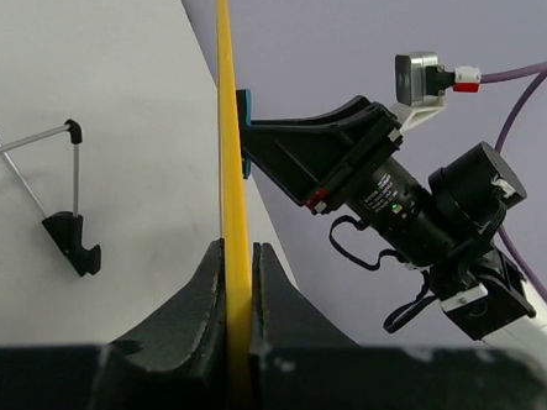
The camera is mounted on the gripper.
The camera sees point (151, 220) at a depth of 62.3 cm.
The camera sees point (382, 309) at a depth of 88.1 cm.
The camera sees point (9, 157) at a depth of 48.0 cm.
